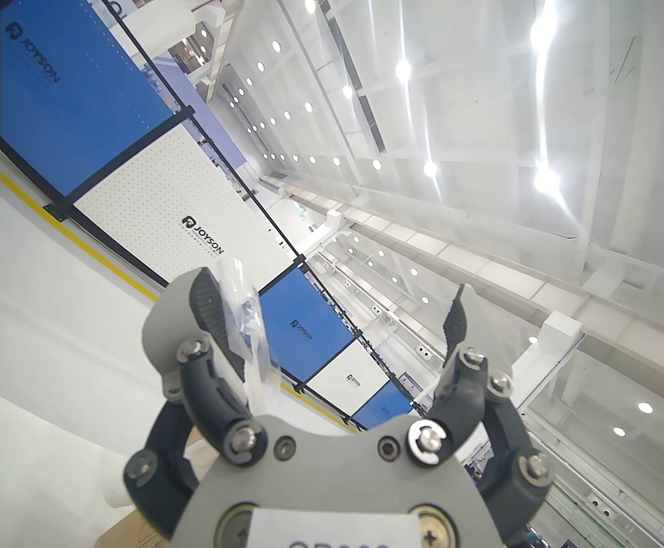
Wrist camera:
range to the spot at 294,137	1402.4 centimetres
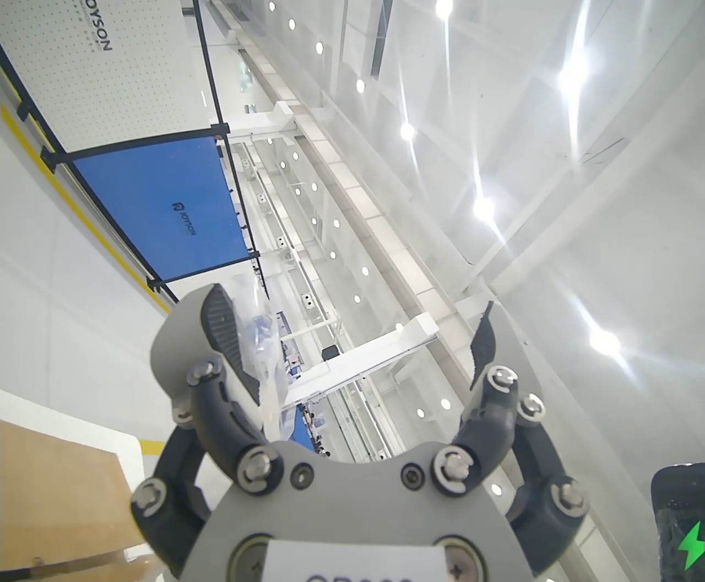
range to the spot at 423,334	791.2 centimetres
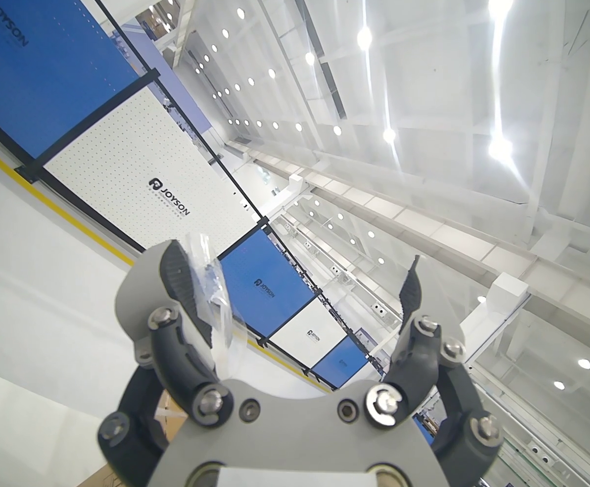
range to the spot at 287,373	327.0 centimetres
